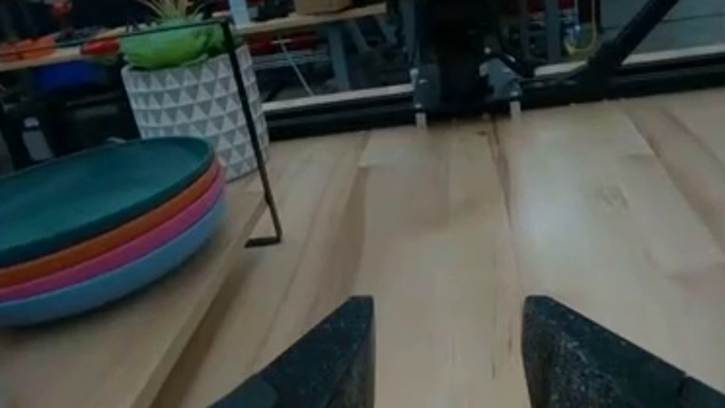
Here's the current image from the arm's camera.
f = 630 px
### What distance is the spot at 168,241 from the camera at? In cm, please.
37.9

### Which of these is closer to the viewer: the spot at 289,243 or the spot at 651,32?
spot at 289,243

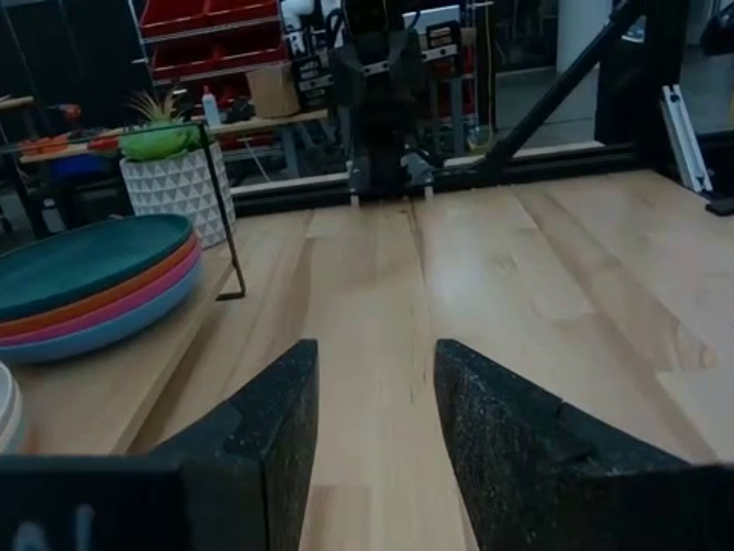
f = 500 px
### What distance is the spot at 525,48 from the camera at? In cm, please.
451.8

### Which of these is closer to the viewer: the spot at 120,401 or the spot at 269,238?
spot at 120,401

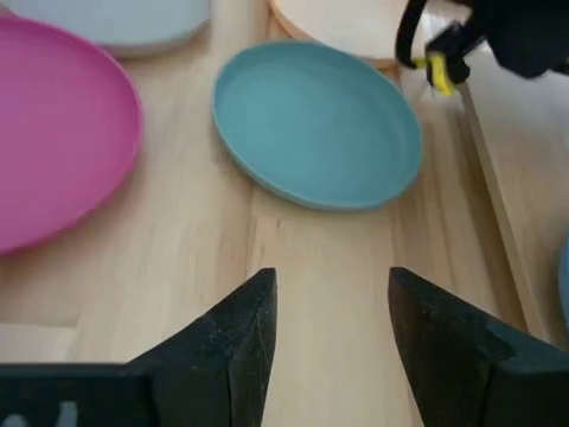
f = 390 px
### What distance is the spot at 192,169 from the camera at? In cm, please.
28.9

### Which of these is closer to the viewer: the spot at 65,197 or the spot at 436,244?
spot at 65,197

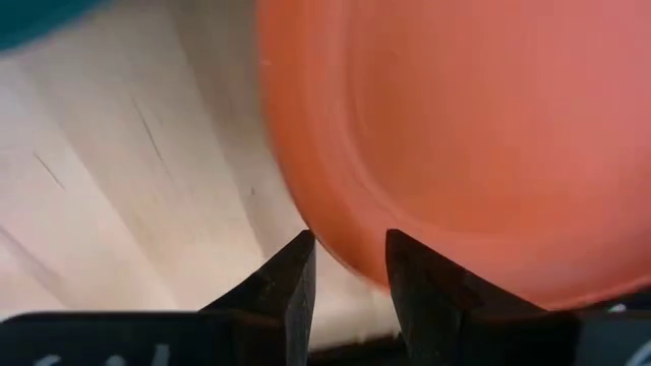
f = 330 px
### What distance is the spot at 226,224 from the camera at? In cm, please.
13.2

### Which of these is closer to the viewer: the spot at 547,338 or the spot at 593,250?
spot at 547,338

